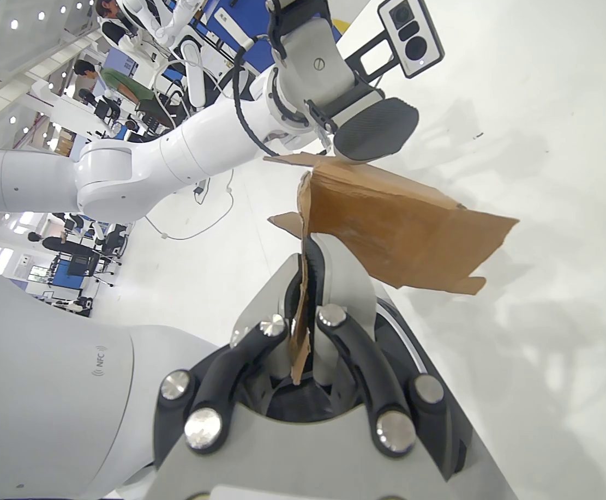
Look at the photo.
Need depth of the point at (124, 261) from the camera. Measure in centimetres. 384.3 cm
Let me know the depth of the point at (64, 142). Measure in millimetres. 4546 mm
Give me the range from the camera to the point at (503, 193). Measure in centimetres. 28.4 cm
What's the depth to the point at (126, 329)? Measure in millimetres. 361 mm
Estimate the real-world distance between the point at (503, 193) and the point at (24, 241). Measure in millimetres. 5989 mm
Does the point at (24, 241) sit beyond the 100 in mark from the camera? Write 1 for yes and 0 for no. 1
